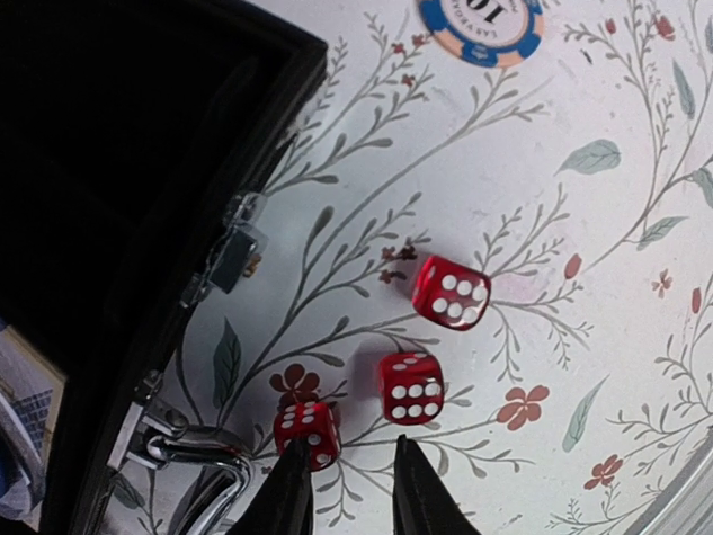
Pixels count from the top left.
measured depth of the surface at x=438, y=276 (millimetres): 90
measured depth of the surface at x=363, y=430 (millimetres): 112
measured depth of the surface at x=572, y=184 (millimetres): 103
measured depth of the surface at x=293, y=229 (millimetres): 102
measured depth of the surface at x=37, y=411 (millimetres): 80
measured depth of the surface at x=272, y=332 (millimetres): 106
